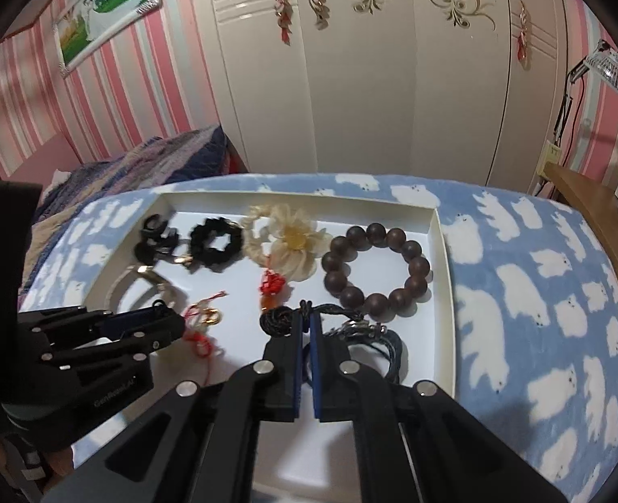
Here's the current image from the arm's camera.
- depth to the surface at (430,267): 19.4cm
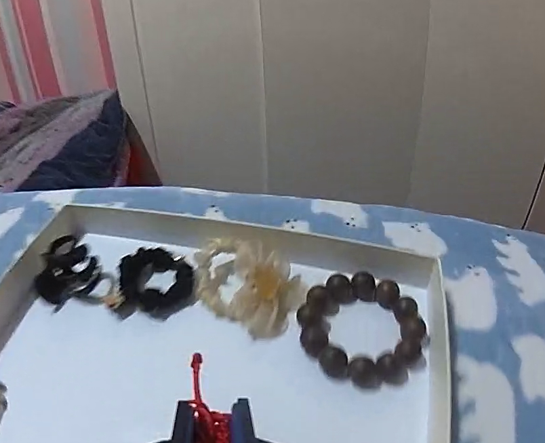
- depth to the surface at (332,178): 116.3cm
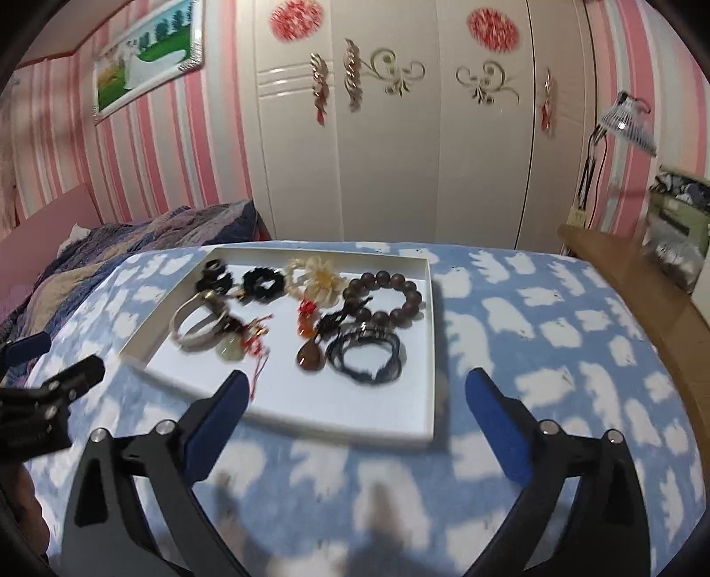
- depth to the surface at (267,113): 88.1cm
